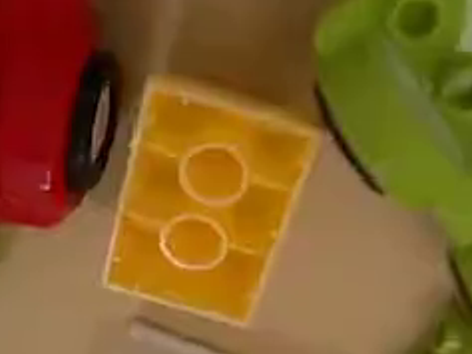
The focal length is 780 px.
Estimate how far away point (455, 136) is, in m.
0.13
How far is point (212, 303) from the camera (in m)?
0.16
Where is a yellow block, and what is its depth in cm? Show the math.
Pixel: (208, 181)
Endpoints: (125, 178), (283, 225)
Span in the image = sqrt((283 - 125)^2 + (225 - 178)^2) = 165 px
Actual span: about 3.1 cm
Distance from the camera = focal length * actual span / span in the image = 780 * 3.1 / 165 = 14.7 cm
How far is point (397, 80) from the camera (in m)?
0.13
